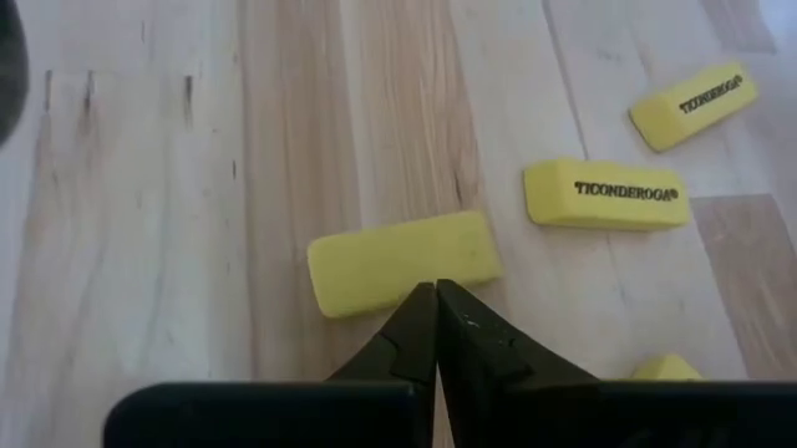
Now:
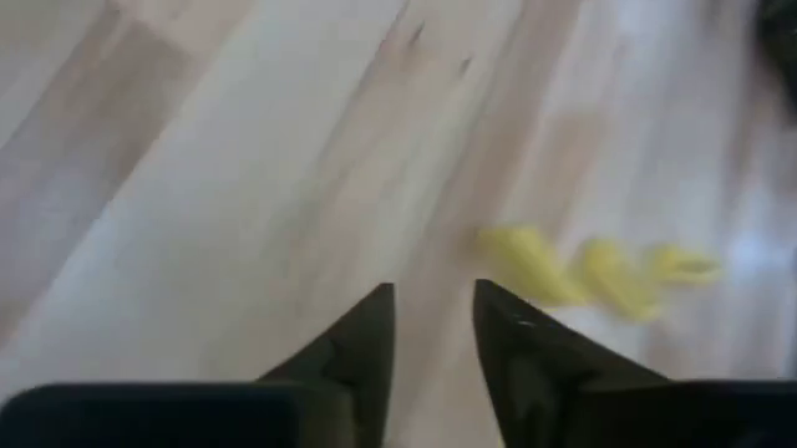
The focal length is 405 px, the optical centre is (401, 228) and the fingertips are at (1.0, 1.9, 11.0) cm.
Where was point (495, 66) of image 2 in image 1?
[236, 63]
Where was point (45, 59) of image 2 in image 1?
out of view
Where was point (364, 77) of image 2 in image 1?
[32, 196]
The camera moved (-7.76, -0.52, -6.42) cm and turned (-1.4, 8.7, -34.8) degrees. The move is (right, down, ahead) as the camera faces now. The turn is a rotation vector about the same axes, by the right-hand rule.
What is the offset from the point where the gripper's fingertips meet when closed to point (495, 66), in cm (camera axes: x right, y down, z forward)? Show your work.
Match in image 1: (236, 63)
Lens distortion: small
Corrected for the turn = (236, 63) rotated by (1.4, -8.7, 34.8) degrees = (300, -46)
Shift in x = 300 - 495 = -195 px
Pixels from centre = 300 - 401 = -101 px
Depth = (focal length · move right - pixels from centre · move ahead) / shift = (405 · (-7.76) - (-101) · (-6.42)) / (-195) = (-3142.8 - 648.42) / (-195) = -3791.22 / (-195) = 19.4 cm
Right of the camera = (x - centre x) · depth / focal length = (495 - 401) · 19.4 / 405 = 4.5 cm
Down from the camera = (y - centre y) · depth / focal length = (66 - 228) · 19.4 / 405 = -7.8 cm
Offset = (right, down, depth) - fingertips = (4.5, -7.8, 19.4) - (1.0, 1.9, 11.0) = (3.5, -9.7, 8.4) cm
Between the fingers? no
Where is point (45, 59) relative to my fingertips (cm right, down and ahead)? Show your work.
Match in image 1: out of view, so can't triangulate
Depth by eye ≈ 10.8 cm
Right of the camera = (x - centre x) · depth / focal length = (45 - 401) · 10.8 / 405 = -9.5 cm
Down from the camera = (y - centre y) · depth / focal length = (59 - 228) · 10.8 / 405 = -4.5 cm
Offset = (right, down, depth) - fingertips = (-9.5, -4.5, 10.8) - (1.0, 1.9, 11.0) = (-10.5, -6.4, -0.2) cm
Between the fingers? no
